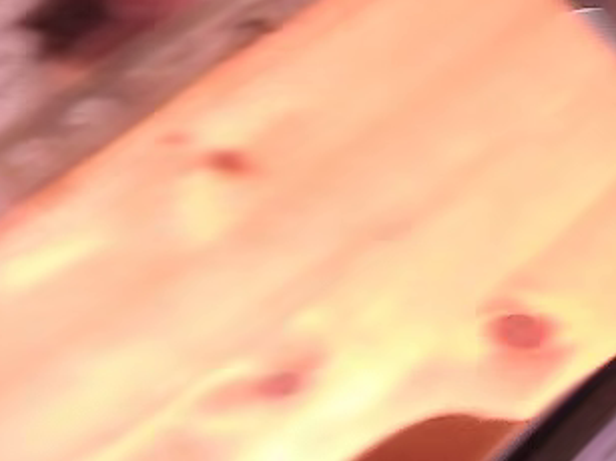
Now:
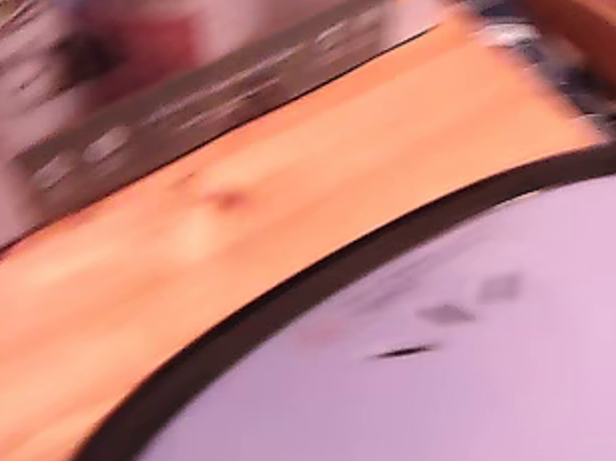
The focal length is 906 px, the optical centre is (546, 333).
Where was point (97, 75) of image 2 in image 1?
[78, 32]
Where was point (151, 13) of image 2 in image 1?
out of view
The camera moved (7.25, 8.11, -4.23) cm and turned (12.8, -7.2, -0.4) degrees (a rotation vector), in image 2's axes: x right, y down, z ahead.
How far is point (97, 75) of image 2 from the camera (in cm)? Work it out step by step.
Same point in image 1: (78, 32)
Lens distortion: small
With the camera's turn undone = (78, 32) rotated by (-12.8, 7.2, 0.4) degrees = (233, 252)
Parallax in y = 252 - 75 = 177 px
Pixels from centre = 252 - 333 = -81 px
Depth = (focal length * move down - pixels from centre * move ahead) / parallax = (906 * 8.11 - (-81) * (-4.23)) / 177 = (7347.66 - 342.63) / 177 = 7005.03 / 177 = 39.6 cm
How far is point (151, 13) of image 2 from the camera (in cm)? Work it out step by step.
Same point in image 1: out of view, so can't triangulate
Depth by eye ~ 38.7 cm
